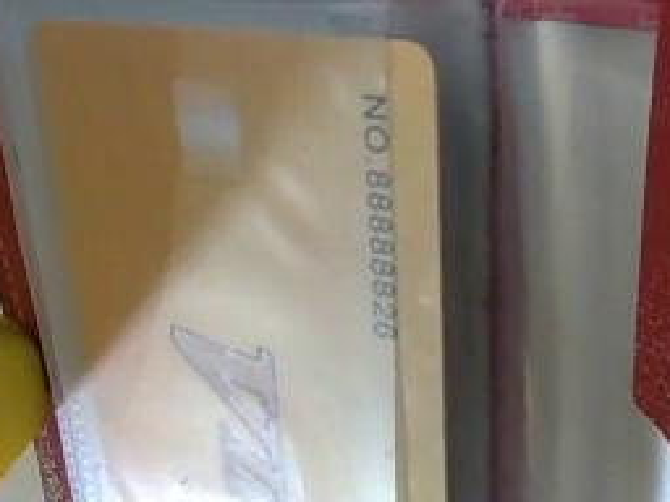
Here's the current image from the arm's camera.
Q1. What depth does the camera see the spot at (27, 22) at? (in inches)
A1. 5.0 inches

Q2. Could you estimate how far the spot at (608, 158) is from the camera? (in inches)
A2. 3.7 inches

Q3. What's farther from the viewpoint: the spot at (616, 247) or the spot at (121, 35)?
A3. The spot at (121, 35)

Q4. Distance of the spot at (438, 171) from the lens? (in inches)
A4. 3.8 inches

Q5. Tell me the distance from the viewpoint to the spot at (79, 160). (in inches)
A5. 5.0 inches

